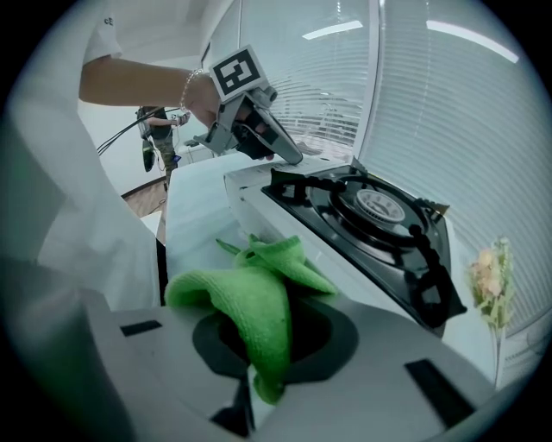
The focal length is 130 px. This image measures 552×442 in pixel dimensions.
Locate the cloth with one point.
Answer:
[254, 297]

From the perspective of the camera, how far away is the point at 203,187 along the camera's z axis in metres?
0.333

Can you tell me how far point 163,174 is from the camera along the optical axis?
229.0 centimetres

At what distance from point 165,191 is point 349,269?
3104 millimetres

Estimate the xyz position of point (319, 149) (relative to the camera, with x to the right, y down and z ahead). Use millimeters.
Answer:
(200, -346, 571)

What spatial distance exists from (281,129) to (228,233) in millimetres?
184

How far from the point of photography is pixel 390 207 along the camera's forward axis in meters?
0.142

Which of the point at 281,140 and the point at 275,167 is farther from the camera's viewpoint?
the point at 275,167

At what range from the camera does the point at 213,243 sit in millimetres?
195

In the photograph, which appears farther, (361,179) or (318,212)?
(361,179)

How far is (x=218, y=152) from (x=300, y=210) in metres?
0.176

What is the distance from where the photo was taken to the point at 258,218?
130 mm

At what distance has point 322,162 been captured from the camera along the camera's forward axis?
240 mm

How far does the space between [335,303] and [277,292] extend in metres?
0.037

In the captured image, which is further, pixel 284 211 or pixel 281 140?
pixel 281 140

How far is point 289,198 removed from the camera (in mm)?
137

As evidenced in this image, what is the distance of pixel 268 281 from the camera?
0.273 feet

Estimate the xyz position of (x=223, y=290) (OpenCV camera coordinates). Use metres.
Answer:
(-0.029, 0.037, 0.061)
